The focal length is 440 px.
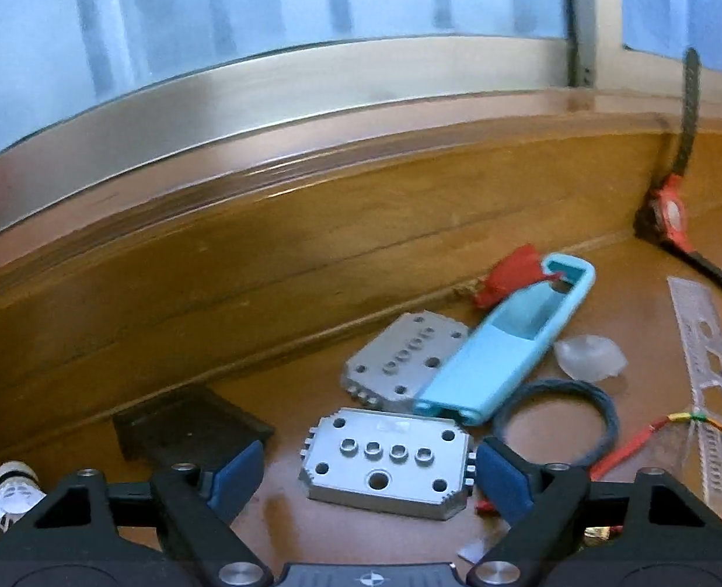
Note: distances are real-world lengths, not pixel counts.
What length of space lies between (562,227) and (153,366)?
0.833 ft

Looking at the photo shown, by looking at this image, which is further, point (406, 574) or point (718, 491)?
point (718, 491)

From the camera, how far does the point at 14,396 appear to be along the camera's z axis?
6.55 inches

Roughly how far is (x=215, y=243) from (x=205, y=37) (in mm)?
276

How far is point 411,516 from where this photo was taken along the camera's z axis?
14.1 centimetres

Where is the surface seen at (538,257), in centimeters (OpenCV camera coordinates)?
(10.5, -2.3, 24.5)

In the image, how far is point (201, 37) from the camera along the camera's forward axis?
1.093ft

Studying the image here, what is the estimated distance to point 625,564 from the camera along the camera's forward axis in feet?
0.166

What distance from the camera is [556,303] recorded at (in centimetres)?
21.8

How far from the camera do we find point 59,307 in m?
0.162

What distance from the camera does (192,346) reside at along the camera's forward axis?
199mm

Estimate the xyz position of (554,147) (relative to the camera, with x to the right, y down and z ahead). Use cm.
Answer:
(11.2, -8.8, 22.9)

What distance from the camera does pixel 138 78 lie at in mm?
327

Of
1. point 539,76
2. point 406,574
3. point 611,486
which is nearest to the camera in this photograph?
point 406,574

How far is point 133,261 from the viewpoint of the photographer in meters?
0.170

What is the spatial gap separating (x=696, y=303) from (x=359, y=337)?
216 millimetres

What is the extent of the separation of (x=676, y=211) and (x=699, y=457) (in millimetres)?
217

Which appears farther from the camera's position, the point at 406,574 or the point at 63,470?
the point at 63,470

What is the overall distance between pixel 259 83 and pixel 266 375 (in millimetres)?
210

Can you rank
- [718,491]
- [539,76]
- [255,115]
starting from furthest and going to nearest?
[539,76], [255,115], [718,491]

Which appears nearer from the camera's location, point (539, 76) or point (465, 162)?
point (465, 162)

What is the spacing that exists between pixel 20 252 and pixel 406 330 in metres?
0.198

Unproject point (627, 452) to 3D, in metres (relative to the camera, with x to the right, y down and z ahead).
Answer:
(0.109, 0.062, 0.146)
